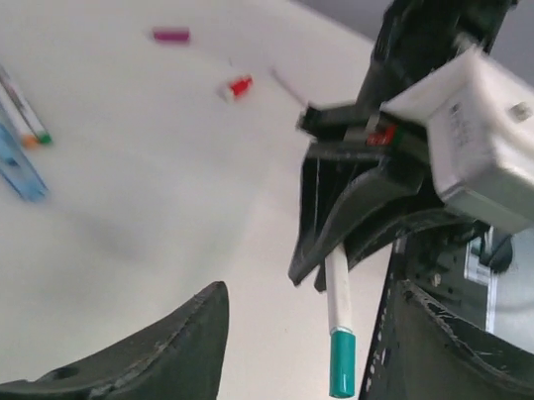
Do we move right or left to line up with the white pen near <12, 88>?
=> Left
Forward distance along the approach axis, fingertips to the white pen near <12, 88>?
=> Around 10.8in
